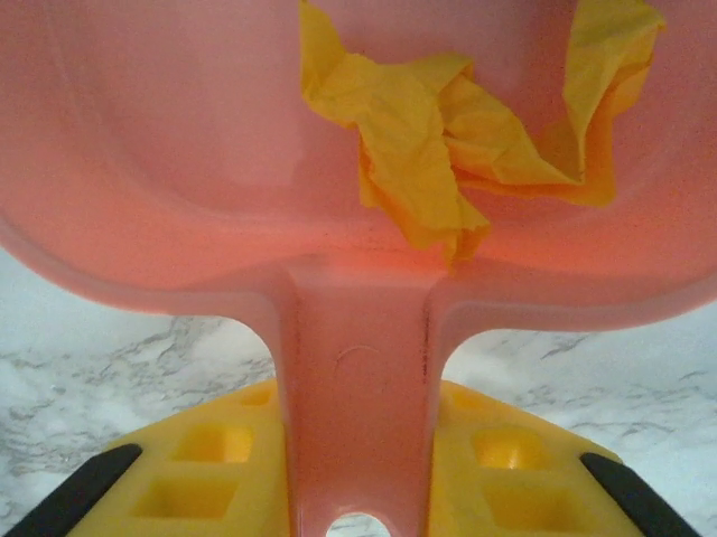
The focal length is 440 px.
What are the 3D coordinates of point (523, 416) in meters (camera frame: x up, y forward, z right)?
(-0.025, 0.073, 0.028)

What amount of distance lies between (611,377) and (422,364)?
0.087 m

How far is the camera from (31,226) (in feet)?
0.227

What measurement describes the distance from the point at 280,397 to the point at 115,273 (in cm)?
3.3

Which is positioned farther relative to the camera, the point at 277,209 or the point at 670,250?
the point at 277,209

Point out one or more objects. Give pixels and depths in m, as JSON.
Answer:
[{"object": "pink plastic dustpan", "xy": [169, 168], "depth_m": 0.093}]

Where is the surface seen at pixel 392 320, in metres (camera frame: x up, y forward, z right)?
(-0.008, 0.069, 0.006)

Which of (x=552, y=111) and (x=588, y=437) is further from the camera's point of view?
(x=588, y=437)

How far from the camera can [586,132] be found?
0.081 m

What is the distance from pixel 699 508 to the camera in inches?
5.85

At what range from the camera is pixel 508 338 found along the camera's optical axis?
12.3 centimetres

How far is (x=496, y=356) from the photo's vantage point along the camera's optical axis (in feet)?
0.413

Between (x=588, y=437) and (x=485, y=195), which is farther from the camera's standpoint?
(x=588, y=437)

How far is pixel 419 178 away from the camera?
73 mm

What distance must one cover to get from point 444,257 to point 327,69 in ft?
0.129

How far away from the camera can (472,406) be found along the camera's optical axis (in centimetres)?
7.8

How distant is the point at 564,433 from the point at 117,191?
0.307 ft

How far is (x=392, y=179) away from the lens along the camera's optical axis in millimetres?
73
